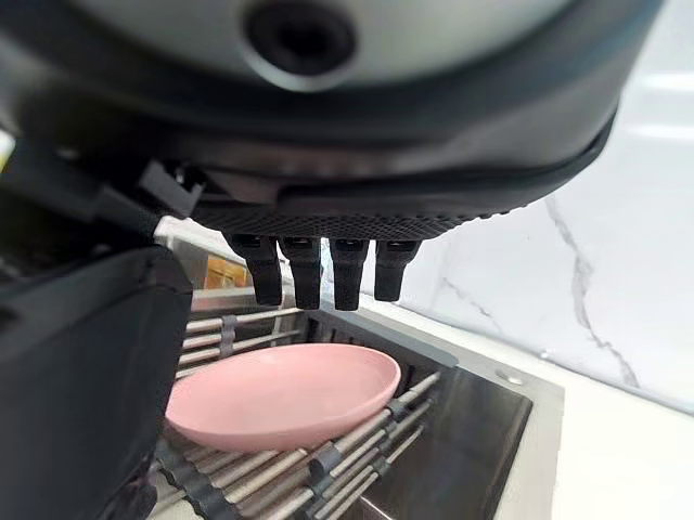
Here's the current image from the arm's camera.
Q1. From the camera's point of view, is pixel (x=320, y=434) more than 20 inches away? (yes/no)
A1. No.

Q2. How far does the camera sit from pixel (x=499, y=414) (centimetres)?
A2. ~32 centimetres.

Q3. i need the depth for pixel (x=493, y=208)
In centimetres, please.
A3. ~7 centimetres.

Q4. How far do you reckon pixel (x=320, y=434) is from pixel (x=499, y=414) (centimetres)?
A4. ~20 centimetres.

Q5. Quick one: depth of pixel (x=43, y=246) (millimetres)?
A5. ~49 millimetres.

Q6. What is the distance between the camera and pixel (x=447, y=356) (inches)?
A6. ~14 inches.

